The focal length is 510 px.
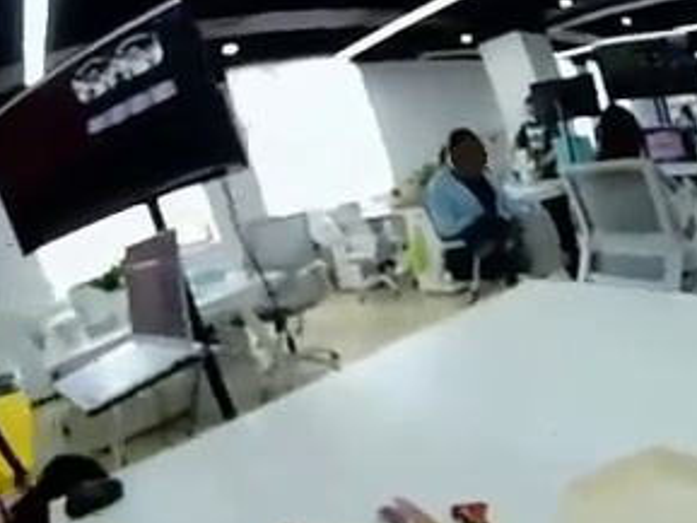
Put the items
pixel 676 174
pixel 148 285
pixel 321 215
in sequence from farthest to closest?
pixel 321 215
pixel 676 174
pixel 148 285

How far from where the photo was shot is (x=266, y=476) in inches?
24.53

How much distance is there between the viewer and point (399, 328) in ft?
12.00

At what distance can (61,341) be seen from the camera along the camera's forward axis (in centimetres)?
232.7

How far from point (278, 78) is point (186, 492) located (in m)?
5.33

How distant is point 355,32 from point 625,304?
16.880 feet

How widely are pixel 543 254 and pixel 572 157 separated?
63.06 inches

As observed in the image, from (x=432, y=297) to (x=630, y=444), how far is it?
12.503ft

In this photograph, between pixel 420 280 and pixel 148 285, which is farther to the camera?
pixel 420 280

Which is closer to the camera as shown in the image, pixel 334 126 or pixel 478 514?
pixel 478 514

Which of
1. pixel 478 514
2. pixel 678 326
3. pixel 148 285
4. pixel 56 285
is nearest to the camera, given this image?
pixel 478 514

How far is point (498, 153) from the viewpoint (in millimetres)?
6358

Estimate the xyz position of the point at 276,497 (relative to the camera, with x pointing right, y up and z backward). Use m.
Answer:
(-0.083, -0.285, -0.567)

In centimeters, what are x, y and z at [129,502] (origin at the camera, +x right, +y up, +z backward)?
(-30.7, -33.5, -61.5)

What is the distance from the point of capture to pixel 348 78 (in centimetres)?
573.1

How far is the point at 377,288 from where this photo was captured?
196.14 inches

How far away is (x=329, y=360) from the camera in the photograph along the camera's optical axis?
10.271ft

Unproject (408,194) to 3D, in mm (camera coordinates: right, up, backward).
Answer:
(541, 609, -4524)

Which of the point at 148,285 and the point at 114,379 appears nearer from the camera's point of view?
the point at 114,379

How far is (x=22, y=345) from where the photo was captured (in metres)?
3.76

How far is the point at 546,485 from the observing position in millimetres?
474

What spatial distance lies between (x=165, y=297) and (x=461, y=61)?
6.46 meters

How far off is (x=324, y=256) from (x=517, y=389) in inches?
180.83
